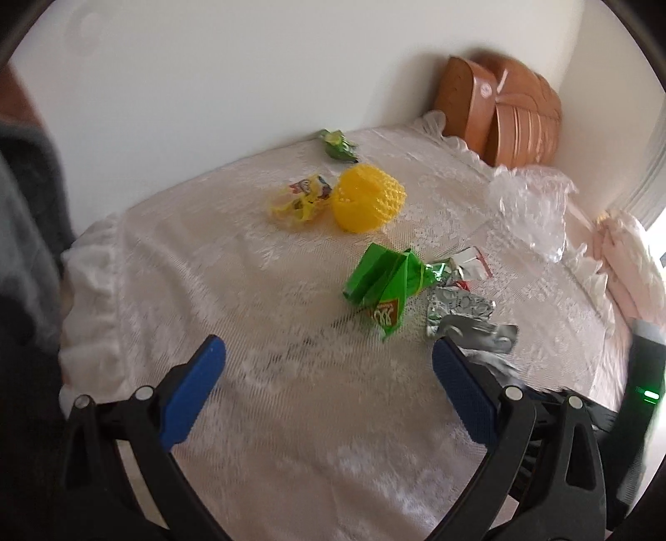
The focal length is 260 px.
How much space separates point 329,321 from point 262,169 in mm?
243

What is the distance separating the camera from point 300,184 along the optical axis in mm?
269

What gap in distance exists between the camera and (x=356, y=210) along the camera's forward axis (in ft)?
0.77

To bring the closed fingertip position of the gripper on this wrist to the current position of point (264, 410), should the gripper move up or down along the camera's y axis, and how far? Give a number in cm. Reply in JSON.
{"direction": "down", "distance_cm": 7.0}

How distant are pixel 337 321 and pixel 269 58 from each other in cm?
34.4

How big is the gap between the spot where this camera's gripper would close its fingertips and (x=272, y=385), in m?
0.08

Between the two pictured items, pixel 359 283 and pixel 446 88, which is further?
pixel 446 88

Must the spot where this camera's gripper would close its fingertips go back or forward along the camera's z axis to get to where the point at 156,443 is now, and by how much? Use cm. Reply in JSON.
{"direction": "back", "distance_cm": 8.6}

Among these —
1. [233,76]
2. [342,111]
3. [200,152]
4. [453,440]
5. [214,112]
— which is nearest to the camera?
[453,440]

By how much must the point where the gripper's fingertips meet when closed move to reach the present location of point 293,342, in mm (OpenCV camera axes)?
(-28, 23, 70)

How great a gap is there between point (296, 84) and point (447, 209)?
28.5 centimetres

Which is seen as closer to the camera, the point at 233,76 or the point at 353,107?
the point at 233,76

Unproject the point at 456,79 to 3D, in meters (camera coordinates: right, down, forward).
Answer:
(0.262, -0.391, 0.363)

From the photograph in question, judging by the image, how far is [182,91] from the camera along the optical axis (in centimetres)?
22.3

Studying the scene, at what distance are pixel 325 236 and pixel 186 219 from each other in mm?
170

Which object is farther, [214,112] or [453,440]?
[214,112]

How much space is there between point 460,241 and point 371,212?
133mm

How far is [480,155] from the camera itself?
0.51 meters

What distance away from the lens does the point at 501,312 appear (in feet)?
0.77

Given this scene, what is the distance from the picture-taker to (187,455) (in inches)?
5.36

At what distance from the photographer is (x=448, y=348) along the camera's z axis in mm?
99

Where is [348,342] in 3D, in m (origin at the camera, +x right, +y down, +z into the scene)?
(0.017, 0.059, 0.205)

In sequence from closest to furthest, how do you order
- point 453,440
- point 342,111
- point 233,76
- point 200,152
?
point 453,440, point 233,76, point 200,152, point 342,111

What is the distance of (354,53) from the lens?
30.2cm

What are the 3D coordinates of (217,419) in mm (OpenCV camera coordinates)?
(-84, 113, 158)

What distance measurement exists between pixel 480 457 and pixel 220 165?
0.48 metres

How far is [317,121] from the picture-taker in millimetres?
380
